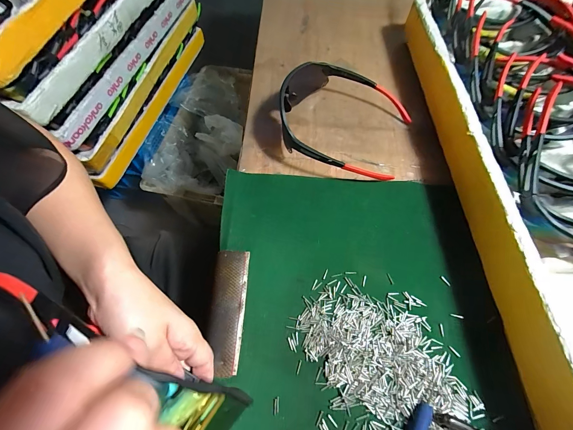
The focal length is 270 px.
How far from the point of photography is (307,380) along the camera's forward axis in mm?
251

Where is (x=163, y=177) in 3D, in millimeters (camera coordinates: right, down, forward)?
(-401, -122, 896)

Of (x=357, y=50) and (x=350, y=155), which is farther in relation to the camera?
(x=357, y=50)

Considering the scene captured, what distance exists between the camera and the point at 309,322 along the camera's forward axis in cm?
27.2

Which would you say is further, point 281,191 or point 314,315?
point 281,191

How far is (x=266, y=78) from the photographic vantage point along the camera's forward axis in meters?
0.430

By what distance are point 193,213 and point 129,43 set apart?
1.761 feet

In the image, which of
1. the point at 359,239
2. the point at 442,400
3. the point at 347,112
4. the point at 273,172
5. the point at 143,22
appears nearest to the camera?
the point at 442,400

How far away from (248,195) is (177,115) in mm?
847

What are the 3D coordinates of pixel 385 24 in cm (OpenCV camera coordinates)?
(17.9, -34.5, 49.7)

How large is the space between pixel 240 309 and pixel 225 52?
155.8cm

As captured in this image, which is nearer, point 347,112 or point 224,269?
point 224,269

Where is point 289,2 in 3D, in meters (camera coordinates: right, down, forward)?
(0.004, -0.389, 0.502)

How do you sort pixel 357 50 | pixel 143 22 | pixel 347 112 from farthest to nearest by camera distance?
pixel 143 22
pixel 357 50
pixel 347 112

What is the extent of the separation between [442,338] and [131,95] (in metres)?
0.866

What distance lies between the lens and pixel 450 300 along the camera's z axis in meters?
0.286

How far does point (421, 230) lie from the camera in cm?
32.5

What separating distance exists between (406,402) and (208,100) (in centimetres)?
104.0

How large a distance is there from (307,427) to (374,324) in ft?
0.354

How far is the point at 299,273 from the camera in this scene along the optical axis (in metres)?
0.296

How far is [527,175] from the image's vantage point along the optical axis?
264 mm

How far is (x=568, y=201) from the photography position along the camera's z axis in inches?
11.60

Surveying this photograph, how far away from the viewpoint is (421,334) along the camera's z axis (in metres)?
0.268
